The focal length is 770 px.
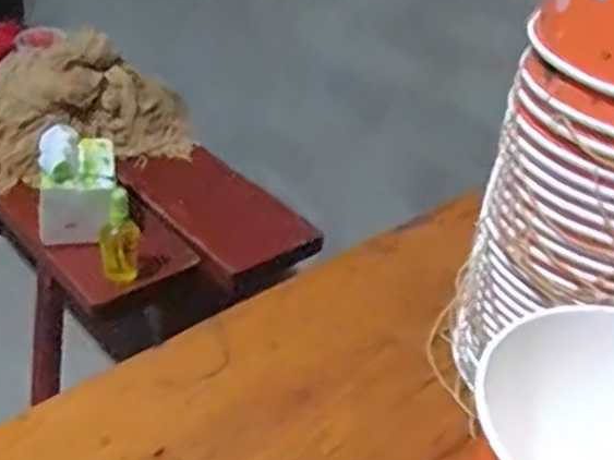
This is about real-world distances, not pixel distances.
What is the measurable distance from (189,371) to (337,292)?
0.15m

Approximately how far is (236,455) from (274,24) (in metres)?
0.92

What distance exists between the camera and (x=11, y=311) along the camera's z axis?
6.060 feet

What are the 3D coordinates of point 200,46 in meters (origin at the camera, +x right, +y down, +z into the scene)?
(-0.188, -0.323, 1.347)

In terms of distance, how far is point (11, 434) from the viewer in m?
0.47

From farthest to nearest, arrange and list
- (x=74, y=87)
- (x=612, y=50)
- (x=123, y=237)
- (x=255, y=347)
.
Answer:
(x=74, y=87), (x=123, y=237), (x=255, y=347), (x=612, y=50)

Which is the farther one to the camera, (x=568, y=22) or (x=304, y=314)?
(x=304, y=314)

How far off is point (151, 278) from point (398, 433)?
0.52 metres

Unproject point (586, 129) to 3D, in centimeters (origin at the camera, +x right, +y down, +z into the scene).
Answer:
(15.1, -5.5, 42.1)

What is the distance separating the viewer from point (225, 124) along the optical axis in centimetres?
142.8

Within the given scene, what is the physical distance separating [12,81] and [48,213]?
276 mm

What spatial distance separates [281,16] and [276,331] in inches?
31.56

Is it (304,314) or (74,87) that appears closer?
(304,314)

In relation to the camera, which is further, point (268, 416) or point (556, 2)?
point (268, 416)

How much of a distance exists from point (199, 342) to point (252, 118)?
889mm

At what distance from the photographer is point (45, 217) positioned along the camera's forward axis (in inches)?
37.93

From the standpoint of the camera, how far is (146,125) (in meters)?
1.21

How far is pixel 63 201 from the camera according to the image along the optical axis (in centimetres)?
95.4

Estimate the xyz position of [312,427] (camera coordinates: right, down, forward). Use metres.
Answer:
(0.003, 0.133, 0.519)

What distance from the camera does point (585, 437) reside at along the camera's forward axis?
17.88 inches

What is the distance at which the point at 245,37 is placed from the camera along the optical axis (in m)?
1.33

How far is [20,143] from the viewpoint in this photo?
110.8 centimetres

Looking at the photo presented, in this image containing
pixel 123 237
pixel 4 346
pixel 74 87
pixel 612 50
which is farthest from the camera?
pixel 4 346
